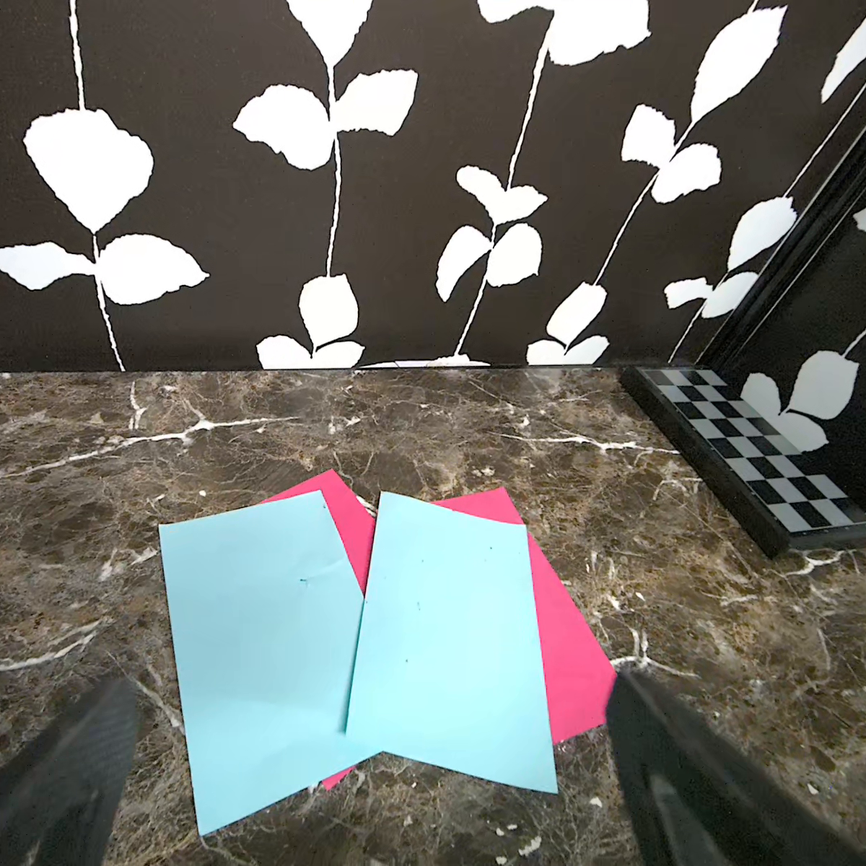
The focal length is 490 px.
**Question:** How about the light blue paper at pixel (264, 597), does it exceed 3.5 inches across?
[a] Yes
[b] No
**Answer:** a

